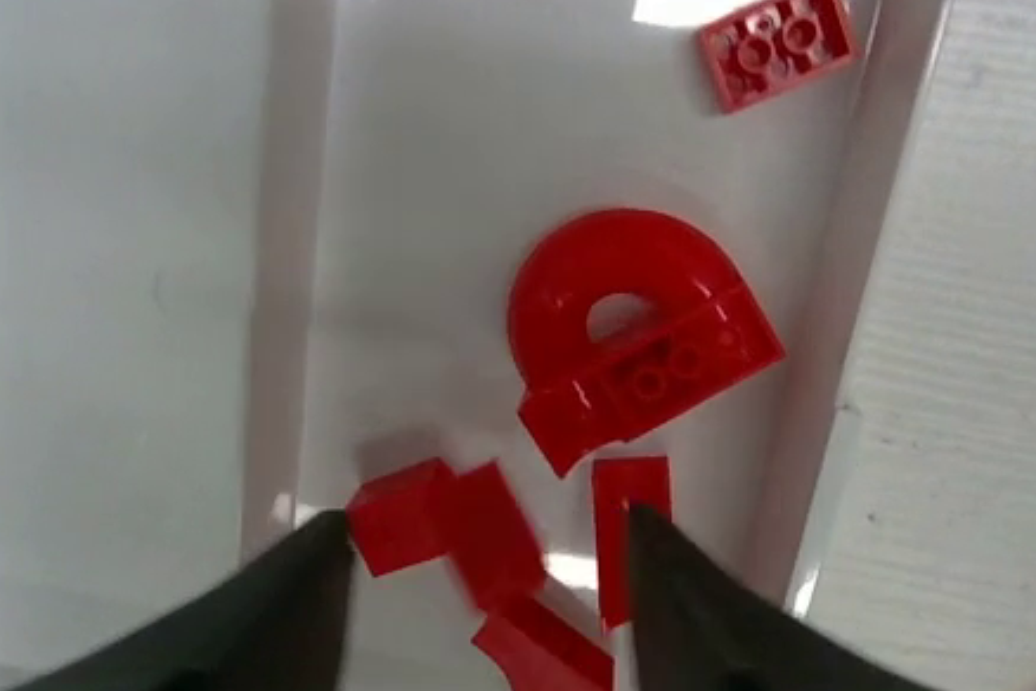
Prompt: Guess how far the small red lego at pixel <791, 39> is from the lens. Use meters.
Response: Its depth is about 0.16 meters.

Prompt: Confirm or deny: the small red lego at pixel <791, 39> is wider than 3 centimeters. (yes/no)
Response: no

